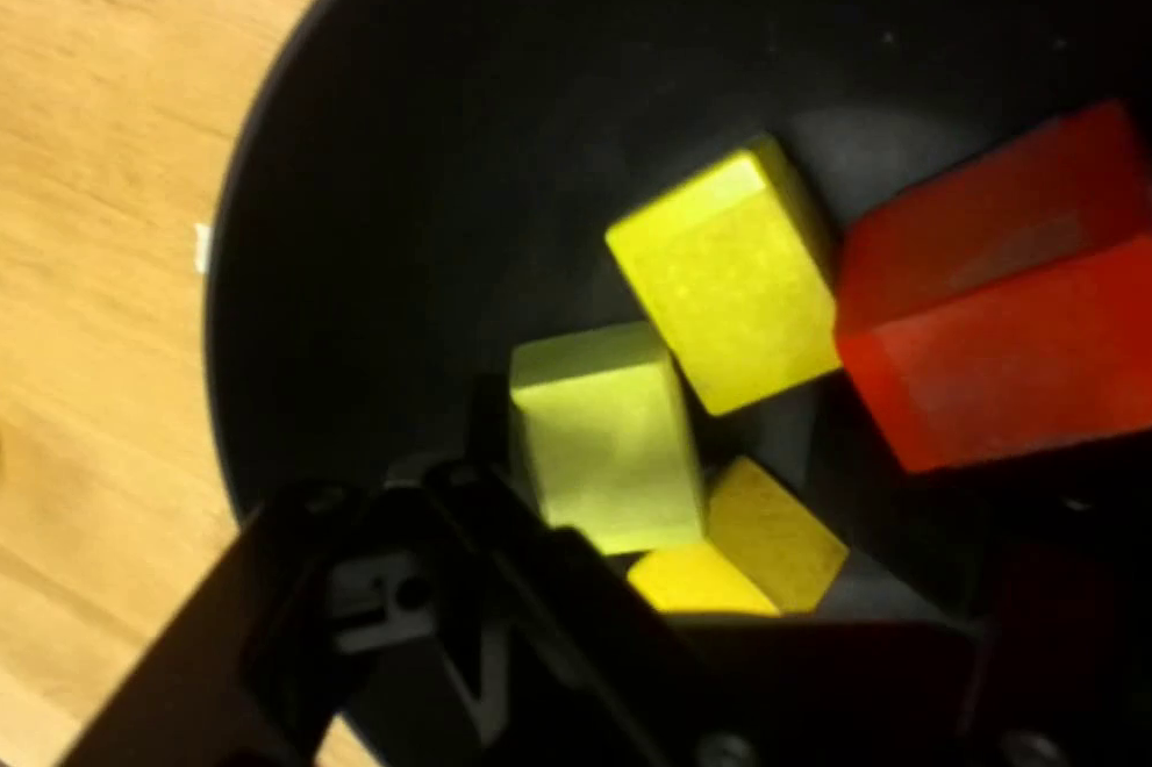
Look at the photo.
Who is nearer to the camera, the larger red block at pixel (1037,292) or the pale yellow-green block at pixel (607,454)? The larger red block
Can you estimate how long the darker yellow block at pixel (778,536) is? 29 mm
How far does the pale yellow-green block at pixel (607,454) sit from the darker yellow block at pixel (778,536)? 39 mm
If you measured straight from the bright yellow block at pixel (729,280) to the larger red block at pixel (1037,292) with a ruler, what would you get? 46 mm
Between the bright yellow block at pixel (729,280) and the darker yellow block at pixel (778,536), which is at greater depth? The darker yellow block
